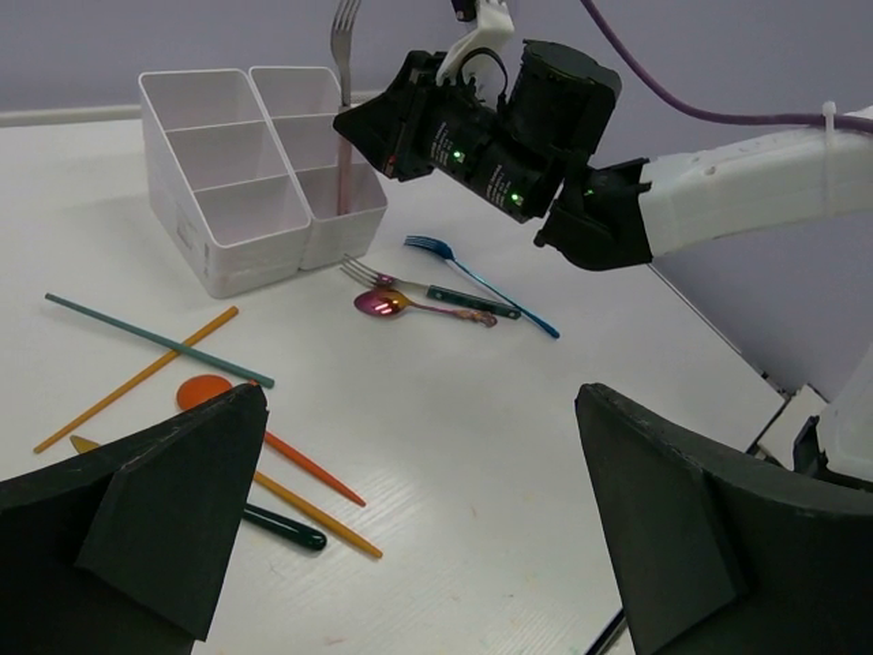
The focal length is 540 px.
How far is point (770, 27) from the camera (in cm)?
64.9
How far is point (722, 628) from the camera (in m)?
0.08
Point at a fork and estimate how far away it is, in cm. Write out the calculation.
Position in the image: (359, 272)
Opposite edges: (342, 266), (514, 319)
Span in pixels = √((514 − 342)² + (319 − 266)²) = 180 px
True span ≈ 20.3 cm
Distance = focal length × true span ÷ span in pixels = 540 × 20.3 ÷ 180 = 60.9 cm
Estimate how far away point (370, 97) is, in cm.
81.9
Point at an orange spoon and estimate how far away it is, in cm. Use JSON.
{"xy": [201, 388], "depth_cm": 42.7}
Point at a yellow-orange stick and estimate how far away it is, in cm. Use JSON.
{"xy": [232, 313], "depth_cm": 47.9}
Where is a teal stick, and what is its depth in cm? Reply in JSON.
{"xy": [153, 337], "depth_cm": 43.4}
